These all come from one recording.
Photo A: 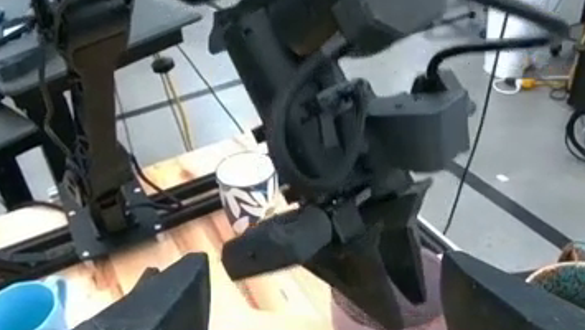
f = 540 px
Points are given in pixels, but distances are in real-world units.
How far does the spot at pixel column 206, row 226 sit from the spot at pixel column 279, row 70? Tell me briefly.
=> It comes to 21.6 inches.
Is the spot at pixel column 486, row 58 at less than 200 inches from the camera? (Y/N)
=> Y
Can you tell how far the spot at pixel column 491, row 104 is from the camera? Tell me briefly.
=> Close to 109.7 inches.
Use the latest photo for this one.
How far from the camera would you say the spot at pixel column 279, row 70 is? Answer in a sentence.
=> The spot at pixel column 279, row 70 sits about 11.7 inches away.
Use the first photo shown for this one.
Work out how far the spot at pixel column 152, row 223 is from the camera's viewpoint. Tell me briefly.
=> 30.9 inches, roughly.
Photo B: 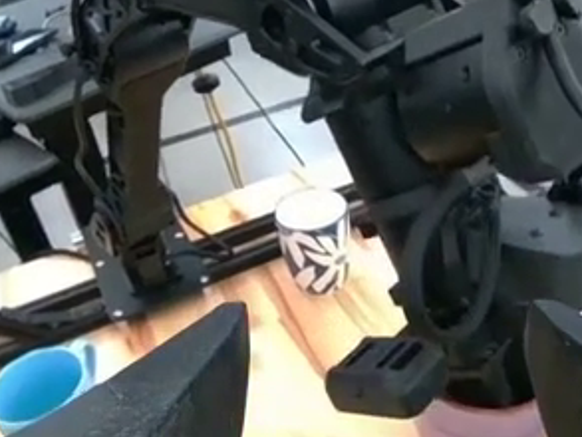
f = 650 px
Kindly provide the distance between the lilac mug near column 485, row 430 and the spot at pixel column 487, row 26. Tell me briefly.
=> Approximately 8.4 inches.
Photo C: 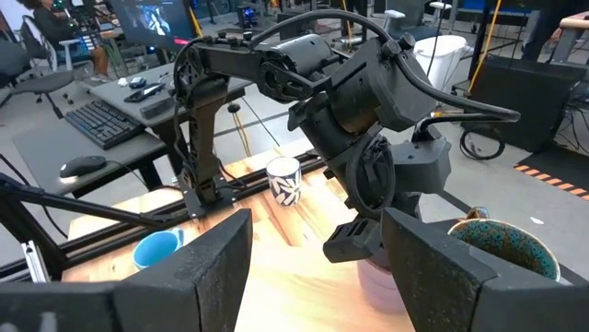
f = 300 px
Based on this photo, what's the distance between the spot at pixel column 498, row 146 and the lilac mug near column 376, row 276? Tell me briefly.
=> My estimate is 96.5 inches.
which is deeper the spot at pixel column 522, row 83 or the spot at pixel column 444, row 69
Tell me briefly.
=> I think the spot at pixel column 444, row 69.
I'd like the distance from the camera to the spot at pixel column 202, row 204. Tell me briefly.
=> I'd estimate 30.5 inches.
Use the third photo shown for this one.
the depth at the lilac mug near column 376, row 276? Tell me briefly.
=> Around 13.3 inches.
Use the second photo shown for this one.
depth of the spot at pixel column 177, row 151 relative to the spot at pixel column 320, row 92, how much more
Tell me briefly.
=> Looks like 95.0 inches.
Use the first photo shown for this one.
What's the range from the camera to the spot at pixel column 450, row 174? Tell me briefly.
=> It's about 91.3 inches away.
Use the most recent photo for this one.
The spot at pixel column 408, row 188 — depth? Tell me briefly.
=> Maybe 11.5 inches.
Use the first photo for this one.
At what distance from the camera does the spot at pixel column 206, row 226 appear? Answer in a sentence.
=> The spot at pixel column 206, row 226 sits about 31.9 inches away.
